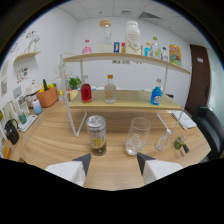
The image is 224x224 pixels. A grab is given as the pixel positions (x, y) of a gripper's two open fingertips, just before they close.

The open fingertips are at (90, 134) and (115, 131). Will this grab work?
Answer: No

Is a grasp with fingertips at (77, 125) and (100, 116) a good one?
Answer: No

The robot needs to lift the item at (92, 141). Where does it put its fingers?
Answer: [[84, 130], [108, 127]]

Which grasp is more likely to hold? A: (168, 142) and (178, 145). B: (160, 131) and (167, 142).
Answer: B

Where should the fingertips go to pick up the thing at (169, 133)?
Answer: [[160, 133], [170, 140]]

